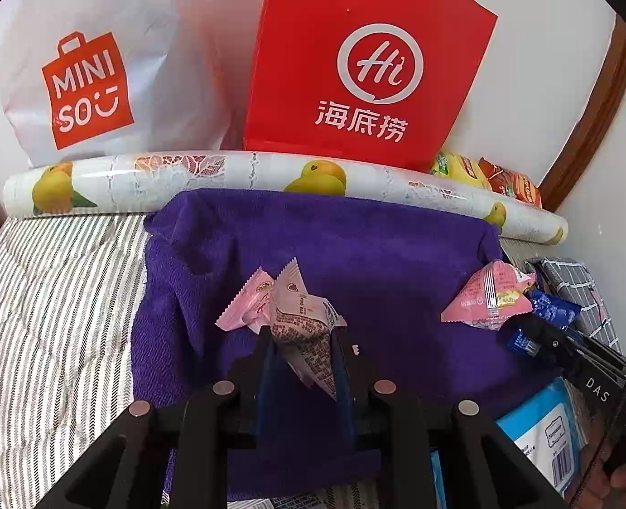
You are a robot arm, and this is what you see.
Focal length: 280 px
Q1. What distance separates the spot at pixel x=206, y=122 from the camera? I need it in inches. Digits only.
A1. 9.2

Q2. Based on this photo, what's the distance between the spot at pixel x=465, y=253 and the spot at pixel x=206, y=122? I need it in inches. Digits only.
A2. 12.2

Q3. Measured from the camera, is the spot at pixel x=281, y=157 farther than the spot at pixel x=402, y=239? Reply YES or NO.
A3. NO

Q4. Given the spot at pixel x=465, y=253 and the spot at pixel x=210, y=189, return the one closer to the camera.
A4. spot at pixel x=210, y=189

